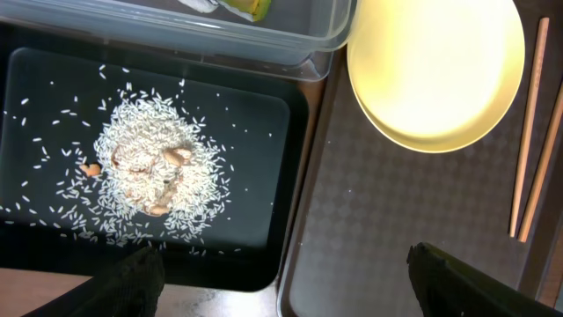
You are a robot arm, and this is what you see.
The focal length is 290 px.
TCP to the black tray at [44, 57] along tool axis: 0.19m
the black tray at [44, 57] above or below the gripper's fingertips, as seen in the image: above
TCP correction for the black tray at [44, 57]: 0.21m to the left; 0.04m up
